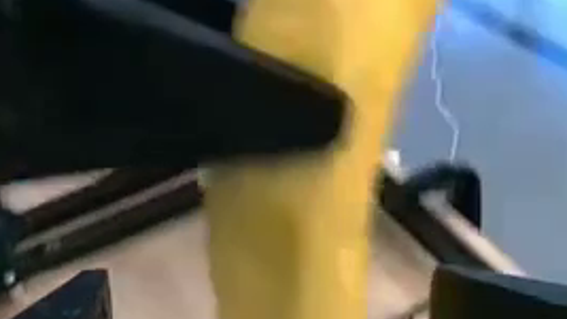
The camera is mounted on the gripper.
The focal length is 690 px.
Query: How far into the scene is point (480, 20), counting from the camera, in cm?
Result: 264.6
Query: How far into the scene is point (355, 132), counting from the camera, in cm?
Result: 16.4
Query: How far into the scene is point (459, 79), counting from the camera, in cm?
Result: 234.7
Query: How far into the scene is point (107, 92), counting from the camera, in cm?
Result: 13.7
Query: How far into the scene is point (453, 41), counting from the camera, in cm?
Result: 254.1
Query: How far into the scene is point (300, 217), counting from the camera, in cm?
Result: 16.6
